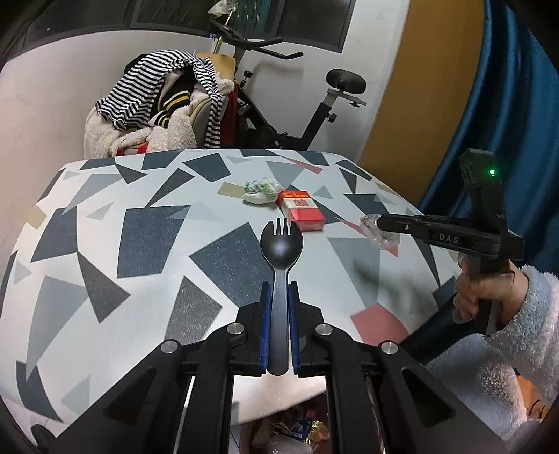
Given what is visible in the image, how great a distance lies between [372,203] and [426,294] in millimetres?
264

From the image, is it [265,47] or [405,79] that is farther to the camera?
[265,47]

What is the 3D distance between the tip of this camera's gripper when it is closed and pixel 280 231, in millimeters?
43

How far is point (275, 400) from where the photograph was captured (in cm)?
15.9

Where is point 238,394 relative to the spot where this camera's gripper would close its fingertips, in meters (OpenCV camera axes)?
(-0.036, 0.115, 0.024)

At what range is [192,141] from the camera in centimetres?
61.4

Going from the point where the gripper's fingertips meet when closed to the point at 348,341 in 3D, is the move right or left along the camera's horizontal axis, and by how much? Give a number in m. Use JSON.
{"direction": "right", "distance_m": 0.027}

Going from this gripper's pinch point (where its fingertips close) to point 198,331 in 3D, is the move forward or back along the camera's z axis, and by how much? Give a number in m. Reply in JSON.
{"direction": "forward", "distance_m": 0.064}

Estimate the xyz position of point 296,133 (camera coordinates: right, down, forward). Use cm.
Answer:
(12.3, -64.4, 129.7)

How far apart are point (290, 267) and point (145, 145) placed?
29.38 inches

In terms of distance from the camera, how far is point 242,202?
38.1 cm

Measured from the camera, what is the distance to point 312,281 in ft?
0.904

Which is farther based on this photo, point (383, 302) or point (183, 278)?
point (383, 302)

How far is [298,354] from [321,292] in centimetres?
20.2

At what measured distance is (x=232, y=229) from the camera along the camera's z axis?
0.320m

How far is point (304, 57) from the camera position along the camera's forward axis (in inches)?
39.16

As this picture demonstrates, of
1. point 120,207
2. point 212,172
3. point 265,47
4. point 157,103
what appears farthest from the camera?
point 265,47

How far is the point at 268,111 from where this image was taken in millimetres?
1276

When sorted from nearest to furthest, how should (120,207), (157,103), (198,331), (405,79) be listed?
1. (198,331)
2. (120,207)
3. (405,79)
4. (157,103)

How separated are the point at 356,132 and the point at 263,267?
1.216 m

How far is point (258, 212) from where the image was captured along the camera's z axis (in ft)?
1.207

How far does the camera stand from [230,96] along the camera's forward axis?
0.807m

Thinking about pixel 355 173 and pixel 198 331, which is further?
pixel 355 173

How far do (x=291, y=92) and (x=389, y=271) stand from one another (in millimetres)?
1274

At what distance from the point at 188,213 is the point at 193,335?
0.661 feet

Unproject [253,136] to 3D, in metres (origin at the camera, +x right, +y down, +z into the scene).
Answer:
(-0.139, -0.541, 1.119)

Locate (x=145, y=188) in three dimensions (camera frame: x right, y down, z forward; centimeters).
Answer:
(-25.9, -8.6, 35.6)
